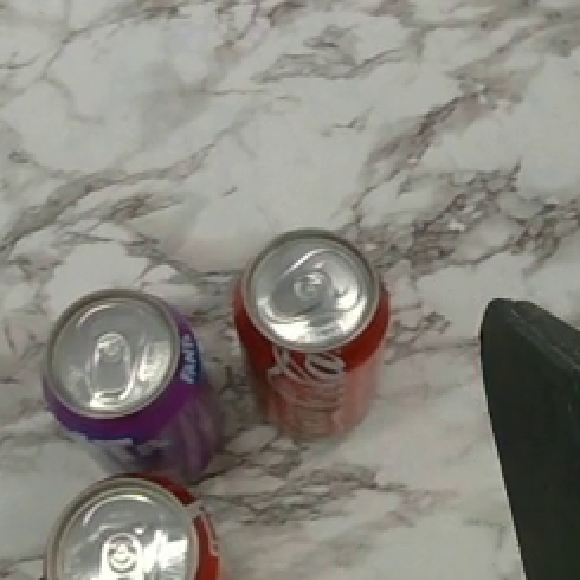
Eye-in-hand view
- gripper aperture needed for the can at pixel <311, 299>?
- about 6.0 cm
